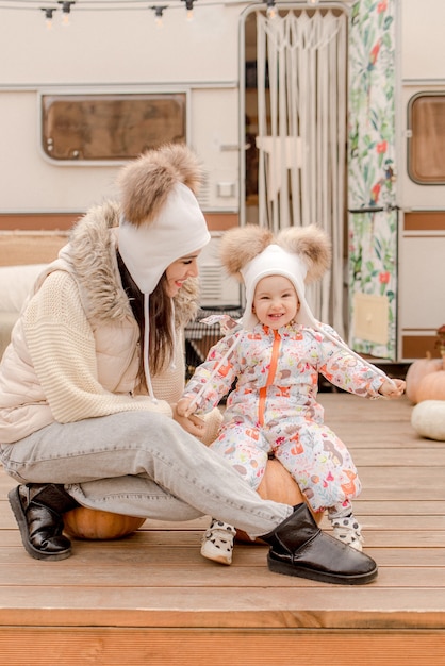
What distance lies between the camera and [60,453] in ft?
8.87

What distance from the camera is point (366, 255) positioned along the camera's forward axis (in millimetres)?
6246

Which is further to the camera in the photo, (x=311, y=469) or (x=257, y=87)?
(x=257, y=87)

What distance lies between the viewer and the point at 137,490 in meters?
2.71

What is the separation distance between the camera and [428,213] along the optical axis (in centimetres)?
631

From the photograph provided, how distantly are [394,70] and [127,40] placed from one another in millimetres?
1809

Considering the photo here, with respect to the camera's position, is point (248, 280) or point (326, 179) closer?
point (248, 280)

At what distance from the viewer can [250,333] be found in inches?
124

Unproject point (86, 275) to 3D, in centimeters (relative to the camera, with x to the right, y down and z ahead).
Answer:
(-40, -17, 274)

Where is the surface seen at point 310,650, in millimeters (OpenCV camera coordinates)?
(220, 796, 2340)

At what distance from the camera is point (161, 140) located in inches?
247

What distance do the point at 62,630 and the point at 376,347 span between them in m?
4.09

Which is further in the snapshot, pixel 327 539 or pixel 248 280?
pixel 248 280

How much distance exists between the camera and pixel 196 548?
2.90 meters

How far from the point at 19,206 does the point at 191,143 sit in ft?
4.10

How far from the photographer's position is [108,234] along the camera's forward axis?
2830 mm

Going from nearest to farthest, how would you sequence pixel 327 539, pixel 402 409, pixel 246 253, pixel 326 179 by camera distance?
pixel 327 539 → pixel 246 253 → pixel 402 409 → pixel 326 179

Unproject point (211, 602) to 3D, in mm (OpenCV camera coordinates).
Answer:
(-29, 691, 2391)

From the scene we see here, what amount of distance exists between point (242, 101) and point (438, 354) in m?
2.16

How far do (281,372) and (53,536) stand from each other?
2.93 feet

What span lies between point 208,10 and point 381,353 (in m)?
2.55

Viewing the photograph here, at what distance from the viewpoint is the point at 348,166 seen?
652cm

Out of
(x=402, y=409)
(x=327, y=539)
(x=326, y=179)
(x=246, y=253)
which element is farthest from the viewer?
(x=326, y=179)
